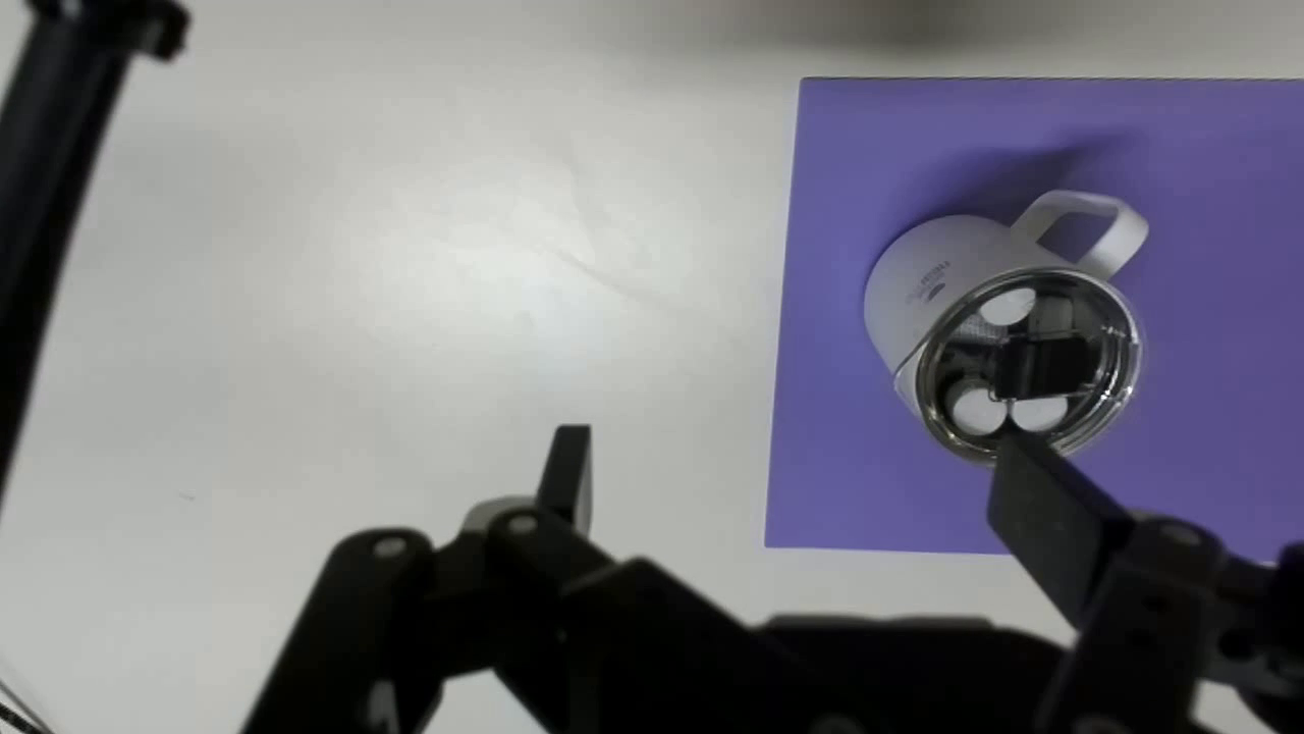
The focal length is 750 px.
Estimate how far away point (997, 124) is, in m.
0.350
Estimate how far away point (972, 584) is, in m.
0.459
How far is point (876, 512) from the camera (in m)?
0.439
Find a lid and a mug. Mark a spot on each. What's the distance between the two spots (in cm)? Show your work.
Lid: at (1030, 360), depth ≈ 29.8 cm
Mug: at (966, 273), depth ≈ 29.3 cm
Offset across the image ≈ 4.4 cm
Depth offset = 29.8 - 29.3 = 0.5 cm
Distance = sqrt(offset across the image^2 + depth offset^2) = sqrt(4.4^2 + 0.5^2) = 4.4 cm
